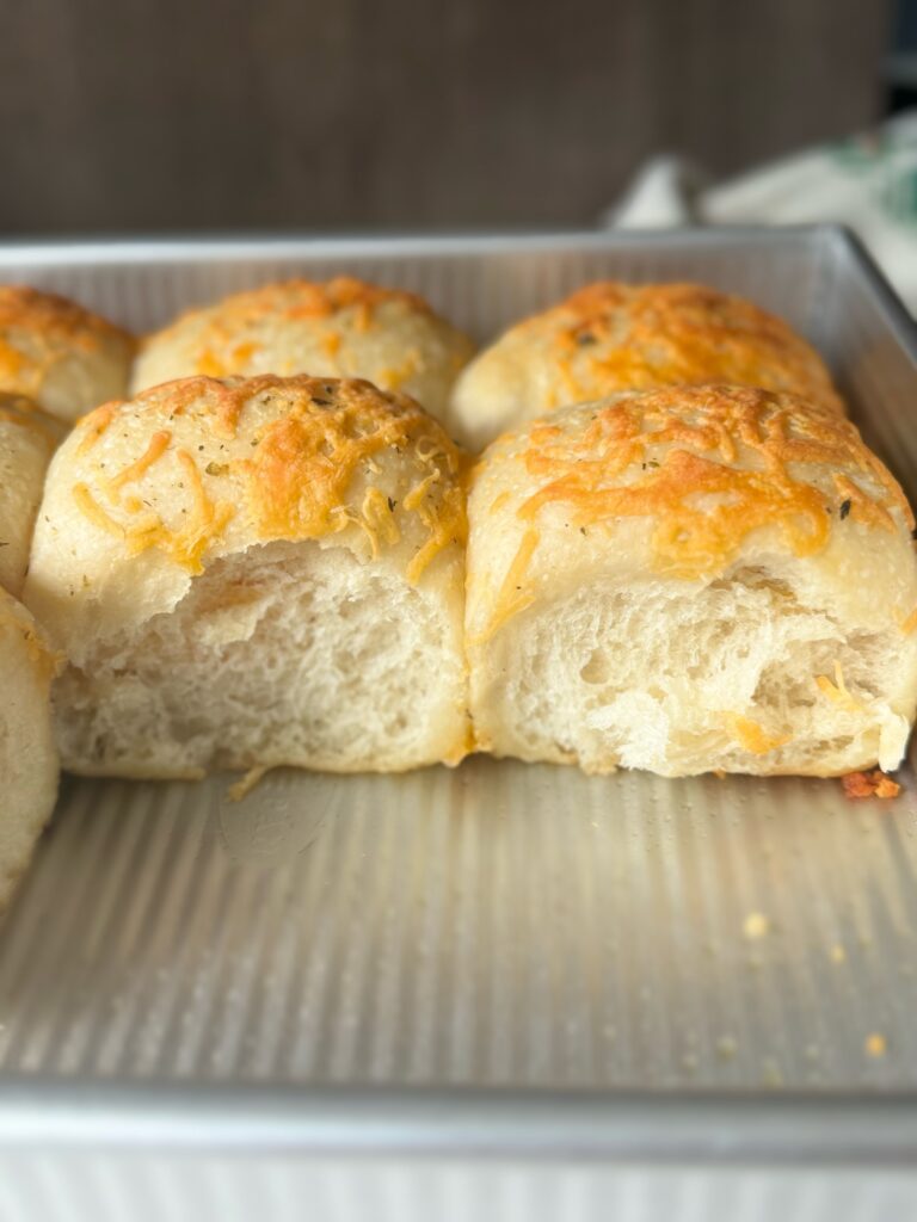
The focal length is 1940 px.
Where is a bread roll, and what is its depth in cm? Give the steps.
Location: (253, 580)
Edge pixels: (26, 588), (462, 580)
Apparent size = sqrt((462 - 26)^2 + (588 - 580)^2) = 436 px
True size ≈ 7.0 cm
Distance = focal length * true size / apparent size = 1940 * 7.0 / 436 = 31.1 cm
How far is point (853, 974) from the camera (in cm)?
28.3
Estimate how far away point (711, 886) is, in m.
0.299
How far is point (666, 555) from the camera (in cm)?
29.5
